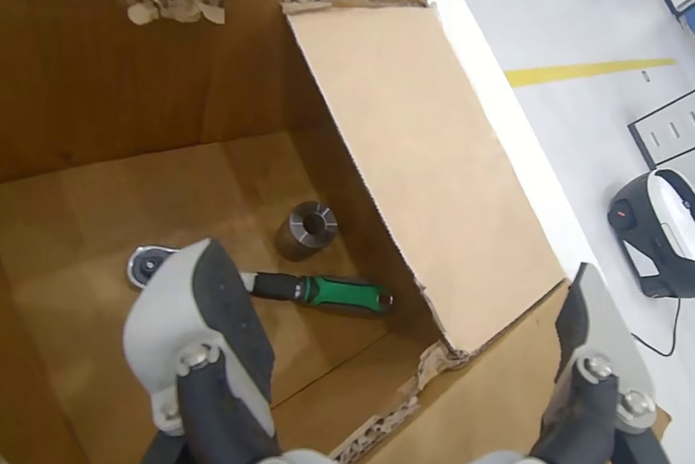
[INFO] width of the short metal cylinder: 1.5 in
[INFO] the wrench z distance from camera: 11.6 in
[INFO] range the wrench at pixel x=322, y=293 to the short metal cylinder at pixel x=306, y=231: 2.2 in
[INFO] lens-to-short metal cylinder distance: 10.8 in
